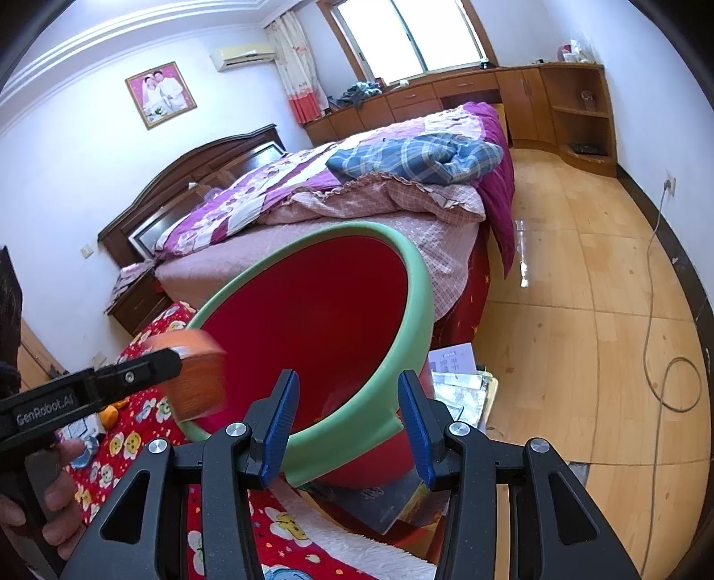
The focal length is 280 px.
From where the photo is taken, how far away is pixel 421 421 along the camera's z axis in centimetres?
8.4

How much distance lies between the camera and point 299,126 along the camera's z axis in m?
2.81

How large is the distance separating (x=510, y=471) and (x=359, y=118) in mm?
3183

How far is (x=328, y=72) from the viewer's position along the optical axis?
2456mm

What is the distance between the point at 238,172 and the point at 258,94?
1.10m

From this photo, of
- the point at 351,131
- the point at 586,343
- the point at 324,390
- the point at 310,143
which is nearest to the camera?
the point at 324,390

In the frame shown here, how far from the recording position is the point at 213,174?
202.7cm

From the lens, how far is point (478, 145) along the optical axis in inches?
19.37

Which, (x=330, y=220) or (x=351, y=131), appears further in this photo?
(x=351, y=131)

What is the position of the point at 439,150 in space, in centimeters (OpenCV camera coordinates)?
(17.4, -30.5, 46.1)

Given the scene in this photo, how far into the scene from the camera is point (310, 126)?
2.84 meters

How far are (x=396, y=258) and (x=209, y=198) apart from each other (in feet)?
7.38

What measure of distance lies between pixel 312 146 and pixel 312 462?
357.0 centimetres

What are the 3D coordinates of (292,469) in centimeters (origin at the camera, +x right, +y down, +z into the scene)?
(-3.3, 9.4, 13.6)

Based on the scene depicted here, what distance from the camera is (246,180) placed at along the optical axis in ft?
6.40

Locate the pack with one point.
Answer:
(196, 379)

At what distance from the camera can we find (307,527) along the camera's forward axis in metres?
0.14

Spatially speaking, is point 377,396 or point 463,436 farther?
point 377,396
